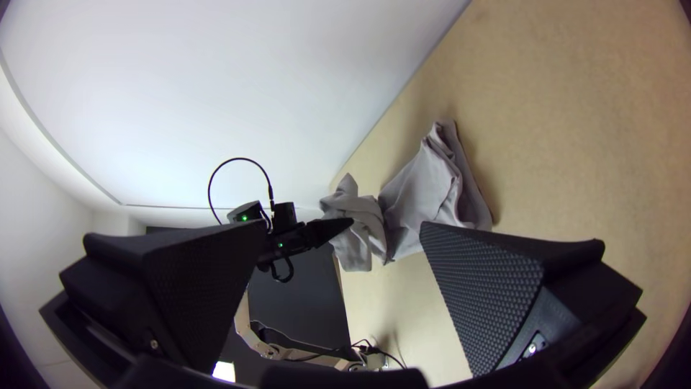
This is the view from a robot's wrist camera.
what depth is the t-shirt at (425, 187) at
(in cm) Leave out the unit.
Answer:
47
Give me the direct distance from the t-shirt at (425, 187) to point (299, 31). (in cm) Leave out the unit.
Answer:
39
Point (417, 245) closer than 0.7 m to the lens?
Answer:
yes
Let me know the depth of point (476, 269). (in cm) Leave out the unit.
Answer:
6
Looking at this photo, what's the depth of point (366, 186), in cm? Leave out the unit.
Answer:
73
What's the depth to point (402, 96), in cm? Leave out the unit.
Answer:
55
